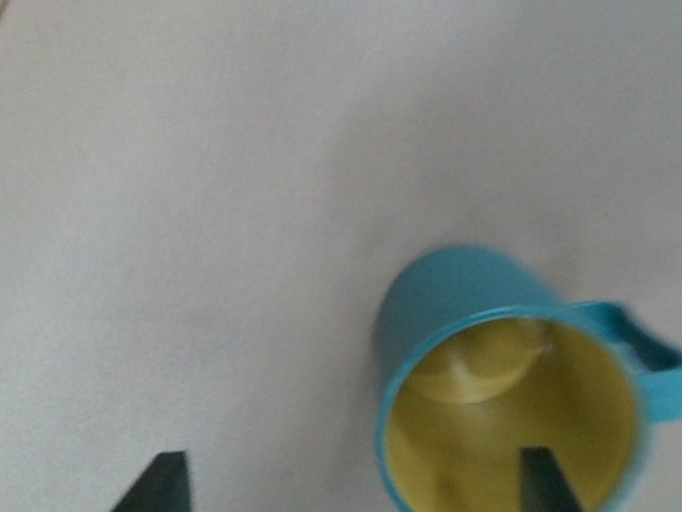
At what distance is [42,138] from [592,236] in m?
0.233

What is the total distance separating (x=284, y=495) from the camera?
0.296 m

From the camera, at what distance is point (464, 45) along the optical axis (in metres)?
0.244

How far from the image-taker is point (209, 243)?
0.268 metres

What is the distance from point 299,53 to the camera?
248 millimetres

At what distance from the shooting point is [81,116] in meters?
0.257

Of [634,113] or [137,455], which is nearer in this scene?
[634,113]

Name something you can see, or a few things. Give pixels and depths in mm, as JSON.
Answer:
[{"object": "teal cup", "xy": [512, 414], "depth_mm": 255}]

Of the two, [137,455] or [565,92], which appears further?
[137,455]

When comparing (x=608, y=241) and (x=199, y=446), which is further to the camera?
(x=199, y=446)

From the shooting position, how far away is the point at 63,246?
10.69 inches

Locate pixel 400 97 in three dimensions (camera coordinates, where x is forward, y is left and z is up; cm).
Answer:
(25.0, -2.4, 6.5)

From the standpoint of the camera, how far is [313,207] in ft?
0.857

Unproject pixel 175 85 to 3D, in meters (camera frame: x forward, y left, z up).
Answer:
(0.252, 0.065, 0.068)

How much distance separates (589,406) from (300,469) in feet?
0.444

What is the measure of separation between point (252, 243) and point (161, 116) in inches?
2.47

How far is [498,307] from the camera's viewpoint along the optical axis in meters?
0.193

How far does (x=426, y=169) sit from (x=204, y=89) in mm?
95
